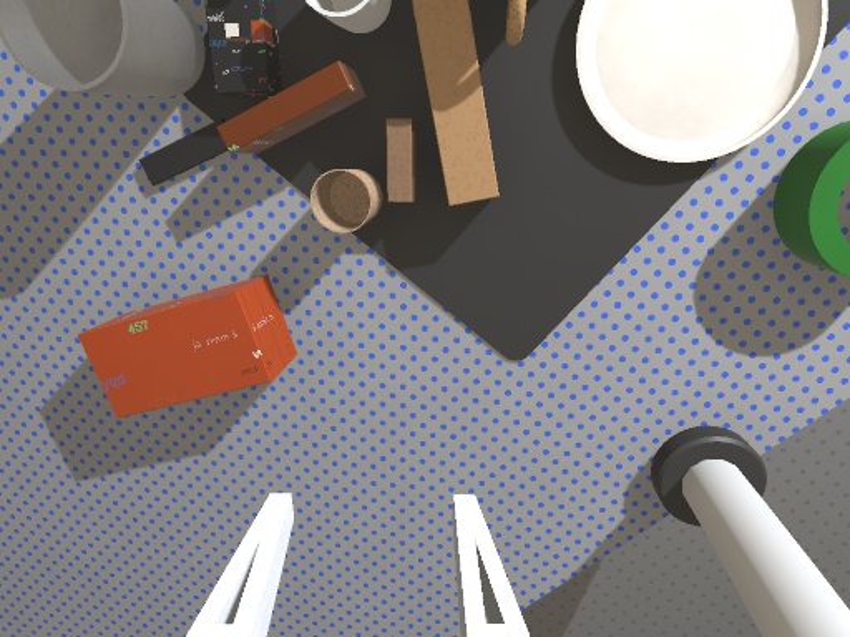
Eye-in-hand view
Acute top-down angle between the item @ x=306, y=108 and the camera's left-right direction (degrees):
25
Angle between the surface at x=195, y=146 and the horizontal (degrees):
0
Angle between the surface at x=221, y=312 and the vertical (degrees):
90
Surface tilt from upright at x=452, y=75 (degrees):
90
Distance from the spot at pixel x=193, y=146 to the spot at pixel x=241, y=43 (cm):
9
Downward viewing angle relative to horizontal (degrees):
72
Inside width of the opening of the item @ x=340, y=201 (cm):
4
